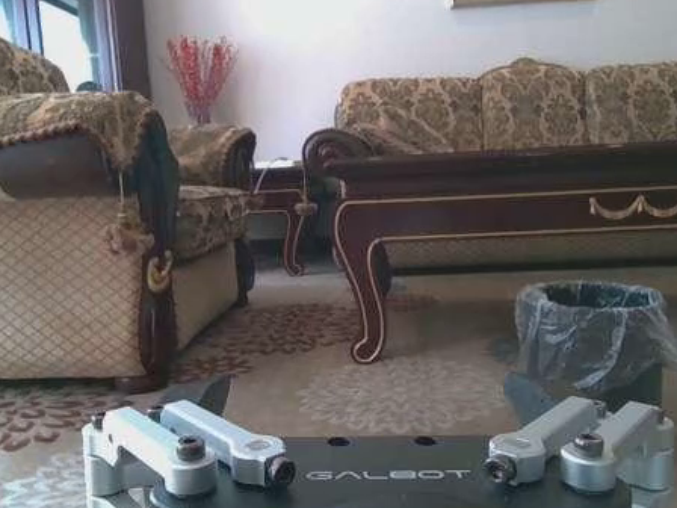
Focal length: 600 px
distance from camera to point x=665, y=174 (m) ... 1.4
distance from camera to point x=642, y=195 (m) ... 1.4
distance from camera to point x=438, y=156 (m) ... 1.4
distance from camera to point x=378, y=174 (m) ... 1.4
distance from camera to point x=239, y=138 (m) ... 2.1
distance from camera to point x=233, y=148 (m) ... 2.0
